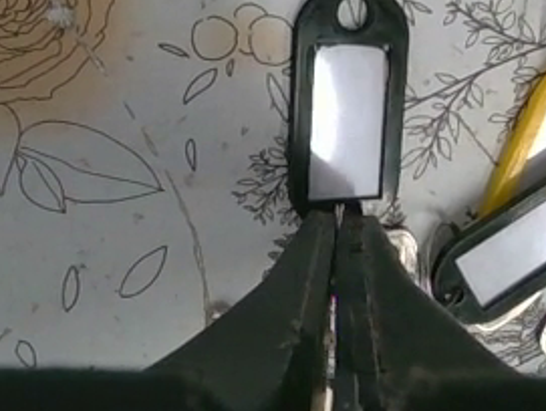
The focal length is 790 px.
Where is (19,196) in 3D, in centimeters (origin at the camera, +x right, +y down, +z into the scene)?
(-4.4, -0.2, 14.3)

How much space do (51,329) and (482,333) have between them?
8.9 centimetres

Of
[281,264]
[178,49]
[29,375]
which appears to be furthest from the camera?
[178,49]

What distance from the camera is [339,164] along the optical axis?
15.0 centimetres

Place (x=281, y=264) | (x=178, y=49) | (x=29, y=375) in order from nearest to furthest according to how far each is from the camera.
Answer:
(x=29, y=375)
(x=281, y=264)
(x=178, y=49)

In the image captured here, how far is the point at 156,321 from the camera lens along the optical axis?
0.511 feet

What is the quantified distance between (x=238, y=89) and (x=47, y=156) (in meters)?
0.035

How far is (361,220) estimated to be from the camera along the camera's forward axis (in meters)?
0.137

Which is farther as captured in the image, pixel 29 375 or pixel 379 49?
pixel 379 49

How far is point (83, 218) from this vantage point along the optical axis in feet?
0.480

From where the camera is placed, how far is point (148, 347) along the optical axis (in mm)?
157

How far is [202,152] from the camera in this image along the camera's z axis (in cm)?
14.6

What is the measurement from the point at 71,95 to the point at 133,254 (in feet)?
0.104

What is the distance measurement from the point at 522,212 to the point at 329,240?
49 mm

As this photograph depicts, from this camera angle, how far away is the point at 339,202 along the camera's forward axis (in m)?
0.153

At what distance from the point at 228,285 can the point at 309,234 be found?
1.29 inches

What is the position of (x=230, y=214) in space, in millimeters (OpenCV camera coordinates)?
(-8, 1, 151)

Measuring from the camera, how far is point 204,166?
0.147 metres

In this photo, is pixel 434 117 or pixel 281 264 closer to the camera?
pixel 281 264

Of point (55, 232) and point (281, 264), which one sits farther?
point (55, 232)

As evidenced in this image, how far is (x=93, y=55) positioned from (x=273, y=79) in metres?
0.032

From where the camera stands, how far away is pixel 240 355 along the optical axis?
0.083m

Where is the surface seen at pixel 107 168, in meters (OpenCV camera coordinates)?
(-0.029, -0.007, 0.144)
